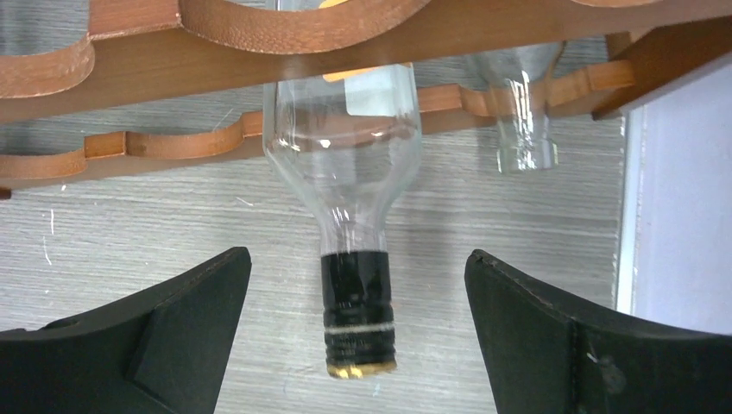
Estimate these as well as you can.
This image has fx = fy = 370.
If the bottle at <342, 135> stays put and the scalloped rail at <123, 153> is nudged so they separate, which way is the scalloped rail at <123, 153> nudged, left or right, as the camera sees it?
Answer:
left
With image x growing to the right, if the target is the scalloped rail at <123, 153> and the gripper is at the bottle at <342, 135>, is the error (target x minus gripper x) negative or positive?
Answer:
negative
